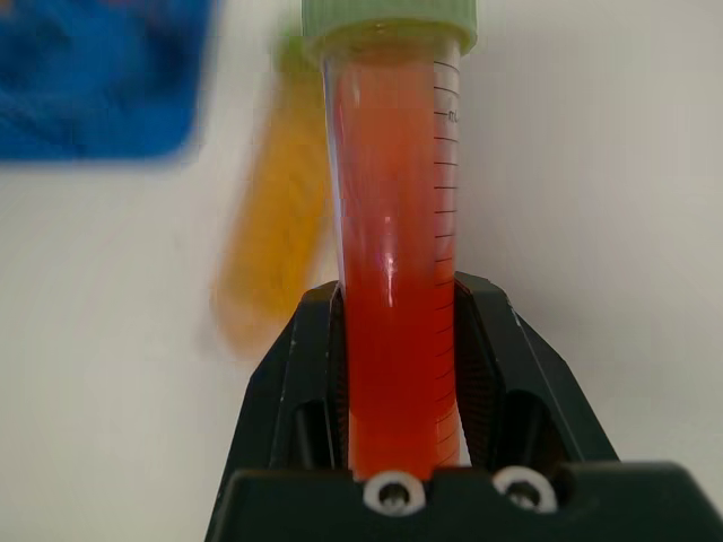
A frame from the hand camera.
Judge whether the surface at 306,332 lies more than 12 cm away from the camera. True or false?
false
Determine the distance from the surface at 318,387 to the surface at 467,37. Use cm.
6.5 cm
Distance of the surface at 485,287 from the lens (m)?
0.085 m
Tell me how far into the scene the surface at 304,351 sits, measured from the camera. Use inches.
2.8 in
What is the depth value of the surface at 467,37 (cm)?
7.9 cm
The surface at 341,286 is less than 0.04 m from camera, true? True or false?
false
